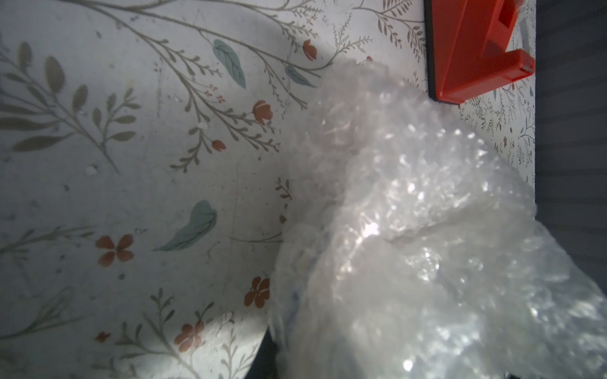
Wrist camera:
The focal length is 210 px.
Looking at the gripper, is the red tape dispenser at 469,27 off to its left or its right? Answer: right
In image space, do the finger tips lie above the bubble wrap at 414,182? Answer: no
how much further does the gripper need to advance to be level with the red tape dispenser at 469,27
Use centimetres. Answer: 16.2cm
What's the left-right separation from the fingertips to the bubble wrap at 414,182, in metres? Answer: 0.037m right
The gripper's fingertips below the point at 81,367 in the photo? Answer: no
